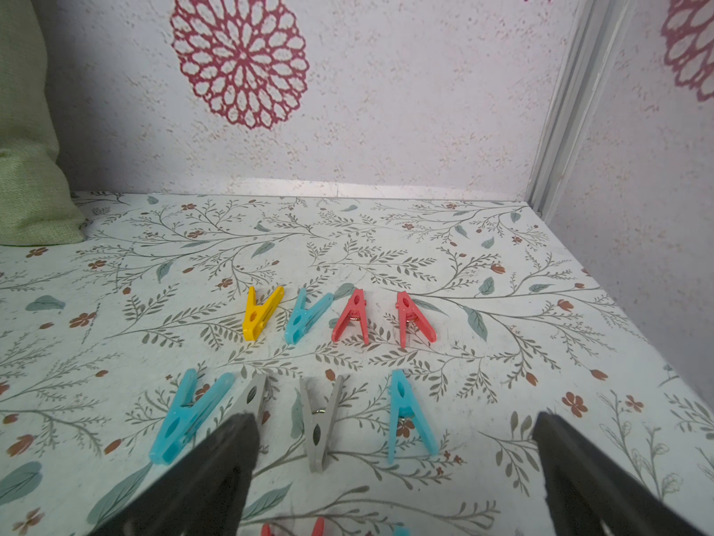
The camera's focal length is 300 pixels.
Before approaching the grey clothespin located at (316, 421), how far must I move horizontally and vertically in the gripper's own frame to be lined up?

Shift 5.0 centimetres to the left and 7.8 centimetres down.

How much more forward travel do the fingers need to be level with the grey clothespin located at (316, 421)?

Approximately 6.3 centimetres.

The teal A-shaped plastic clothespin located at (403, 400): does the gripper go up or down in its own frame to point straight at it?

Move the gripper down.

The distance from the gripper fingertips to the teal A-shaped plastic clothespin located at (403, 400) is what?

11.2 centimetres in a straight line.

